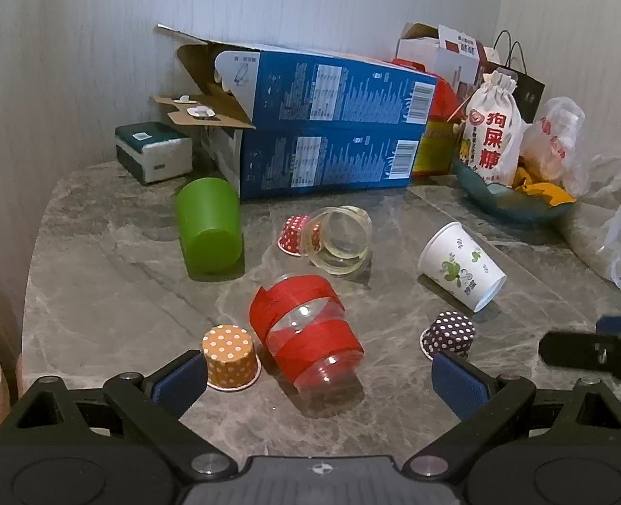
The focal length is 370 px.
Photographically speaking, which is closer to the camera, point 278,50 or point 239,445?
point 239,445

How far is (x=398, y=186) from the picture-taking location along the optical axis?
0.62 metres

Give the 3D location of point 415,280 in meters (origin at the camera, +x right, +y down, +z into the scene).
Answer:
(0.116, 0.031, 0.399)

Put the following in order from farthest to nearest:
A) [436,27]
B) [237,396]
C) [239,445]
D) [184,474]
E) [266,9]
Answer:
[436,27]
[266,9]
[237,396]
[239,445]
[184,474]

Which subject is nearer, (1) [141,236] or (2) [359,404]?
(2) [359,404]

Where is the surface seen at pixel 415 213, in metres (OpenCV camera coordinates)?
(0.159, -0.060, 0.546)

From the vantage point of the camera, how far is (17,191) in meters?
0.51

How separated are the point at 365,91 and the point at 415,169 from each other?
8.95 inches

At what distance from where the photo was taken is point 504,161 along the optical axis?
0.52 metres

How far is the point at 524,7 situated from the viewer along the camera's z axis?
0.77 meters

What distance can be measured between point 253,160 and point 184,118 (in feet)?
0.35

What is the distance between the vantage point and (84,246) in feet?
1.22

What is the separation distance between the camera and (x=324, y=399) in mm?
257

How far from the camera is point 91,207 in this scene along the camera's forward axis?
0.44 m

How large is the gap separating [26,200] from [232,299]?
50.8 centimetres

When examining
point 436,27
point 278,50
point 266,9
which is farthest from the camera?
point 436,27

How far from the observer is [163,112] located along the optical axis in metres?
0.60

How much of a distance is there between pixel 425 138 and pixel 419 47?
272 mm

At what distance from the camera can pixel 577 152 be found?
0.48 meters

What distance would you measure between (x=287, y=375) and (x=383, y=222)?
0.31 metres

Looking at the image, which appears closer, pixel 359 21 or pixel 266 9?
pixel 266 9

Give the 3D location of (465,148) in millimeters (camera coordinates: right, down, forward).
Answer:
(259, -178, 568)

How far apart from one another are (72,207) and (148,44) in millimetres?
307
